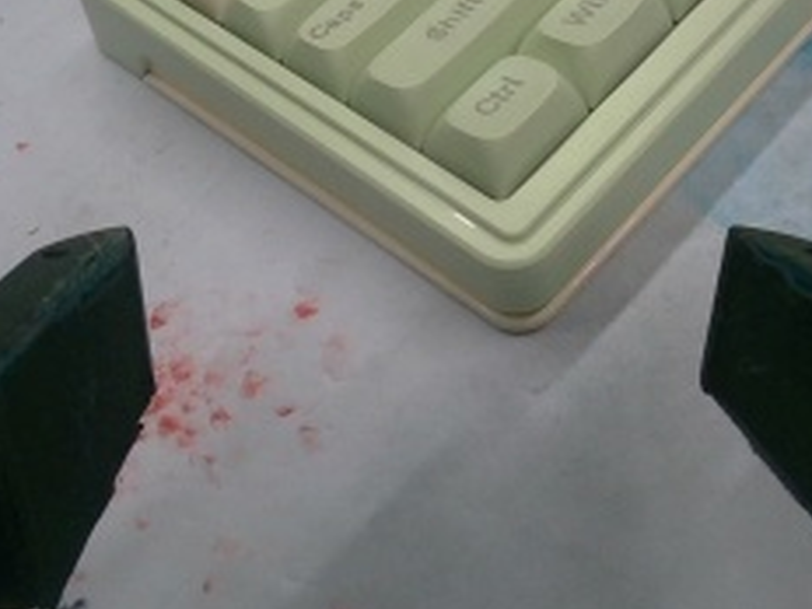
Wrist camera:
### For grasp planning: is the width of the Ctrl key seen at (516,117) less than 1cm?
No.

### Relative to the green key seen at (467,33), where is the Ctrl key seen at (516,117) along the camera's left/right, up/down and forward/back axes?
Right 0.7cm, down 1.7cm, back 1.0cm.

